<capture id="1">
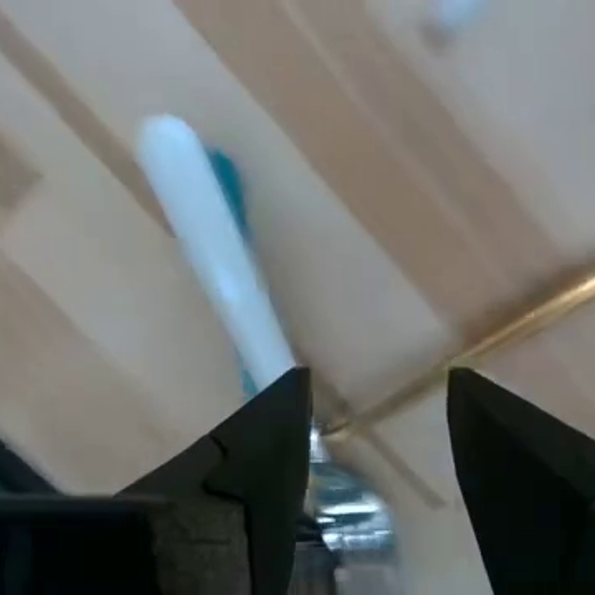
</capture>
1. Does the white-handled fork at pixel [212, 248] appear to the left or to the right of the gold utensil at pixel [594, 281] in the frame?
left
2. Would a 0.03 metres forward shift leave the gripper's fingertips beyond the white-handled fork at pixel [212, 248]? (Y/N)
N
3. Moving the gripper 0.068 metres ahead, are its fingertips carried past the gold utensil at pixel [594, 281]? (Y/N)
Y
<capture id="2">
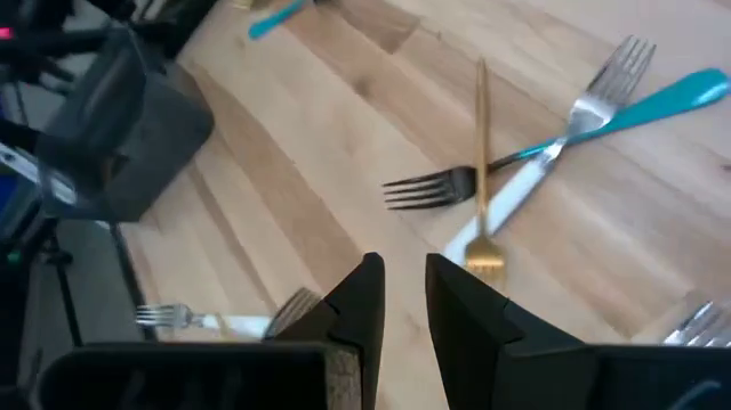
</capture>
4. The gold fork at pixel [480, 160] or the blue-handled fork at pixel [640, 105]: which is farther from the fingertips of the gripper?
blue-handled fork
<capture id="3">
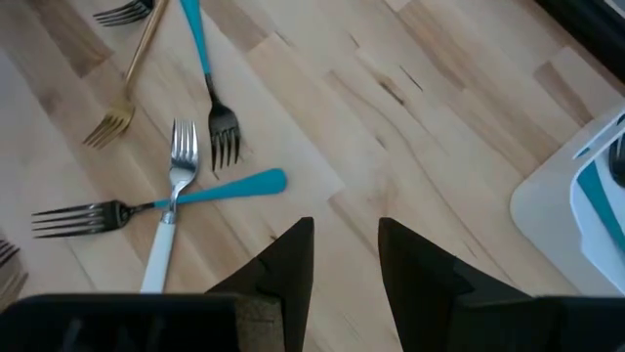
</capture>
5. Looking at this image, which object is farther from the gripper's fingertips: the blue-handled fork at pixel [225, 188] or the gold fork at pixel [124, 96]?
gold fork
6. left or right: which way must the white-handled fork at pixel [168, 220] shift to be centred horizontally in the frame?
right
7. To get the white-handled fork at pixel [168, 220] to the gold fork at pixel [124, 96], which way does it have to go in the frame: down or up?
up
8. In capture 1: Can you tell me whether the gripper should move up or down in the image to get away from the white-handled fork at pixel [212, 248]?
down
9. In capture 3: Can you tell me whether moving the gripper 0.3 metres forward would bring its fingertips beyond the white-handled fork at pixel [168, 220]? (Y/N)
Y
